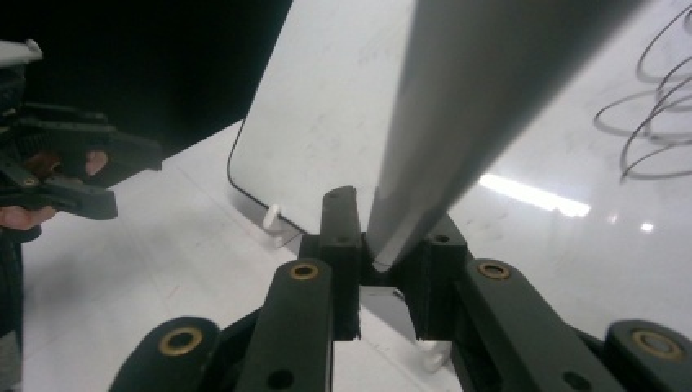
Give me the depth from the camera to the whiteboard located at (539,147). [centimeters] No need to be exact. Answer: 18
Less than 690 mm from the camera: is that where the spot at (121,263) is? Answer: Yes
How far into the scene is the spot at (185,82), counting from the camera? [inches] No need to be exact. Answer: 23
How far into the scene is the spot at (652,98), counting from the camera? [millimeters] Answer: 154
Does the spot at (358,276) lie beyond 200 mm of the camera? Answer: No
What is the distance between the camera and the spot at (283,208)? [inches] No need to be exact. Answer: 12
